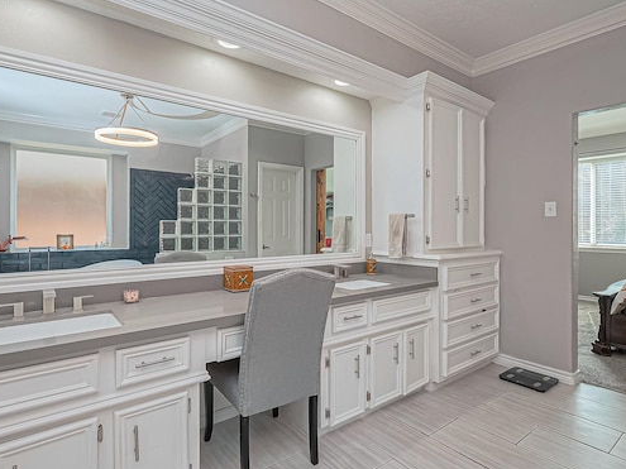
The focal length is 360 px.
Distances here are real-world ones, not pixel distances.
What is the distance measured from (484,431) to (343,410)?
857mm

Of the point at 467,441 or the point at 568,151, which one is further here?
the point at 568,151

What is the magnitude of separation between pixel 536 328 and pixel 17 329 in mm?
3523

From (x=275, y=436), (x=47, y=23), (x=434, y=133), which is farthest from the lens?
(x=434, y=133)

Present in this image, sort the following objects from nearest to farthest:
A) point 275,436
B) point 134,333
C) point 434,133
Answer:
point 134,333, point 275,436, point 434,133

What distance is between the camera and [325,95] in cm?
273

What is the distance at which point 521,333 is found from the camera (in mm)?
3197

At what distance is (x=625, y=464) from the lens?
77.8 inches

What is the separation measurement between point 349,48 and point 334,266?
1.54 metres

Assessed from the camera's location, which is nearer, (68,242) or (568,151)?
(68,242)

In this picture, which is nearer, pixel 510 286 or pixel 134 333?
pixel 134 333

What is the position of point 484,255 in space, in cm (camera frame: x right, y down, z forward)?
(141, 18, 310)

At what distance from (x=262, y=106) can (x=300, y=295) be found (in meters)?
1.35

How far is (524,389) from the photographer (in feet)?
9.22

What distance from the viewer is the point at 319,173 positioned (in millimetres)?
2775

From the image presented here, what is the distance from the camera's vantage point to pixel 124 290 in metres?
1.80

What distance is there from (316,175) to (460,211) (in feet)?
4.13

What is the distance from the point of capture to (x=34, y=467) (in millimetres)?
1133

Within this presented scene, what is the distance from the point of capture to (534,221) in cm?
310

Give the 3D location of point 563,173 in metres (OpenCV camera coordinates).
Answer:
(1.93, -0.47, 2.94)

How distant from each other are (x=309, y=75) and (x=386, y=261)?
1560 mm

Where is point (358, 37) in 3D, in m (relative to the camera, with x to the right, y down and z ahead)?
(0.31, -1.36, 2.48)

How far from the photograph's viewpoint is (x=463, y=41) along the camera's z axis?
3.00 m
